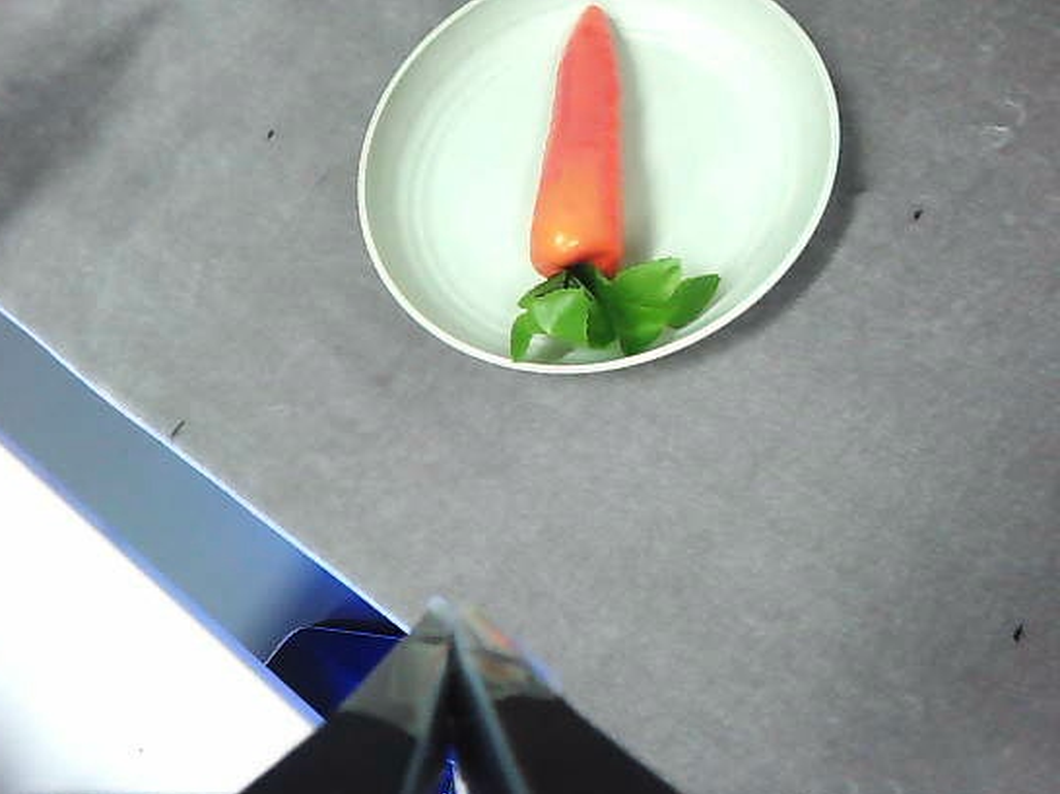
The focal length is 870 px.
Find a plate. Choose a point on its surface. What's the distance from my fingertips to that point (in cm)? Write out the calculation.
Where the fingertips would meet: at (453, 630), depth ≈ 13.4 cm
Plate: at (730, 115), depth ≈ 38.2 cm
Forward = object depth - fingertip depth = 38.2 - 13.4 = 24.8 cm
Right of the fingertips ≈ 12.0 cm
Down from the fingertips ≈ -17.6 cm
Distance = sqrt(forward^2 + right^2 + down^2) = sqrt(24.8^2 + 12.0^2 + (-17.6)^2) = 32.7 cm
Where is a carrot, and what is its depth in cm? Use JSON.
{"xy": [579, 210], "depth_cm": 34.8}
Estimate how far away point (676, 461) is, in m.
0.35
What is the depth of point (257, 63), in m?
0.46
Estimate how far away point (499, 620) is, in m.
0.35
